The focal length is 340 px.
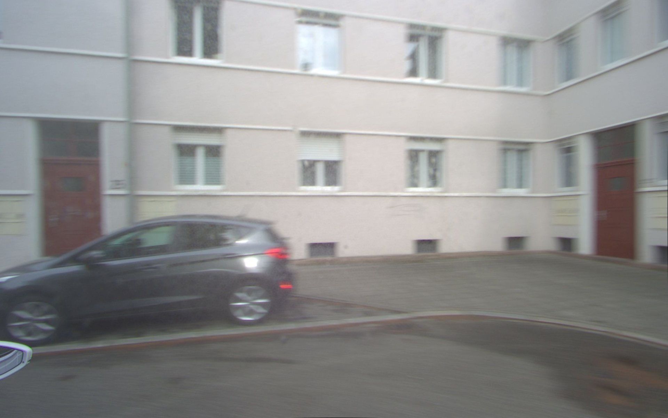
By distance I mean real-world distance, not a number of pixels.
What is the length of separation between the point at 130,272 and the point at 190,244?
758 millimetres

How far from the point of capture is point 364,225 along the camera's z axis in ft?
30.4

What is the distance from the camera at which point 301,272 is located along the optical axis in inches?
321

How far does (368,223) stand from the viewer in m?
9.26

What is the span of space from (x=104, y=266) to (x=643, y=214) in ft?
35.4

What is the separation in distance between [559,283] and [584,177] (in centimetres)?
430

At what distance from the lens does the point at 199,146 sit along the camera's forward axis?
8.46 meters

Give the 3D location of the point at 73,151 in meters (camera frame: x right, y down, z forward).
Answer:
(-5.93, -1.41, 7.77)

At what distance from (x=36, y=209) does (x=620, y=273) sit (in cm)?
1297

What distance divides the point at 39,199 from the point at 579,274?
39.5 feet

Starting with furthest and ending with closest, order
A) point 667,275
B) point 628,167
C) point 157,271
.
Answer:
1. point 628,167
2. point 667,275
3. point 157,271

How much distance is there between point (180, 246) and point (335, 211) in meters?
5.03

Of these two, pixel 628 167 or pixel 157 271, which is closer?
pixel 157 271

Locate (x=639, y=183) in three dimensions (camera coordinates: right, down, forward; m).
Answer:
(7.38, -0.73, 8.25)

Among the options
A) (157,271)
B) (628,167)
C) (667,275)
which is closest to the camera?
(157,271)

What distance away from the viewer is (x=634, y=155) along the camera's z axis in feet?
32.0

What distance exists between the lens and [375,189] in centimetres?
932

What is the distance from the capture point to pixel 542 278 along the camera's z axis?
7.22 meters

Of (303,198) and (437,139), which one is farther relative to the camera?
(437,139)

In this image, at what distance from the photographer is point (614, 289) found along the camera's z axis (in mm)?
6161

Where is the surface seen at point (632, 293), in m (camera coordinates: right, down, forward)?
(5.15, 1.29, 5.90)

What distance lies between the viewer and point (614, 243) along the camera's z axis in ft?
29.0

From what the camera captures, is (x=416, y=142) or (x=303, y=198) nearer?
(x=303, y=198)
